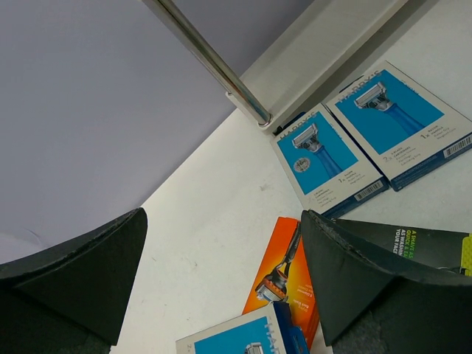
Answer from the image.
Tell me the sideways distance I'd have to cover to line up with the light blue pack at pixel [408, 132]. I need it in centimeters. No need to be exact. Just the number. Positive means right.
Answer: +23
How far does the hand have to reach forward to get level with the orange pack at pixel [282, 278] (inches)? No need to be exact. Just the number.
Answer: 3
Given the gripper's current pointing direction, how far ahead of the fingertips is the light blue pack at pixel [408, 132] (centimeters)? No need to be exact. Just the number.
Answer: 21
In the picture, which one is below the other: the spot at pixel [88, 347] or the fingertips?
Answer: the spot at pixel [88, 347]
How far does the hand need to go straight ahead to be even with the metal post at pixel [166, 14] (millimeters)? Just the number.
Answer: 310
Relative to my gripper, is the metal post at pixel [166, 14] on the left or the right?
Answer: left
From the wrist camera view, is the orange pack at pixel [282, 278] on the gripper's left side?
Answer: no
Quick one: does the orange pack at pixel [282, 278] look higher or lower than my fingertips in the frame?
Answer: lower
